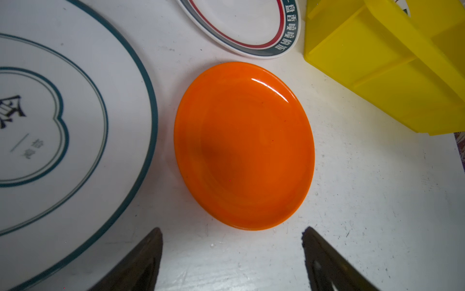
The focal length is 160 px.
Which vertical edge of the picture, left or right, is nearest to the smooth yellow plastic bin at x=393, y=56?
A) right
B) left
A) right
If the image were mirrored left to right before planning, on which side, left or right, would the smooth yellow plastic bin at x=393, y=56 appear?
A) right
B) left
B) left
